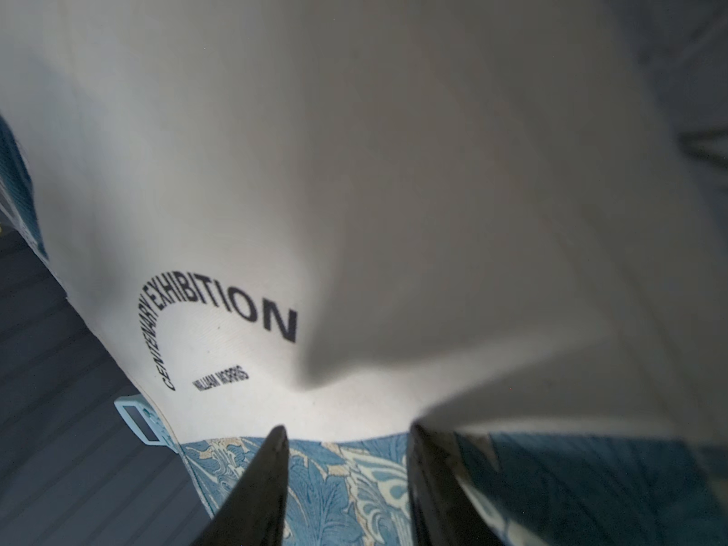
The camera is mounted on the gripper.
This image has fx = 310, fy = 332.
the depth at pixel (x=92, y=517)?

Roughly 50.7 cm from the viewpoint.

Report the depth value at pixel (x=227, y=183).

Looks like 7.2 cm.

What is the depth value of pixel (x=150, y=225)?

About 9.9 cm.

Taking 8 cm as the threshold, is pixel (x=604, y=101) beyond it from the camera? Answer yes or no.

no

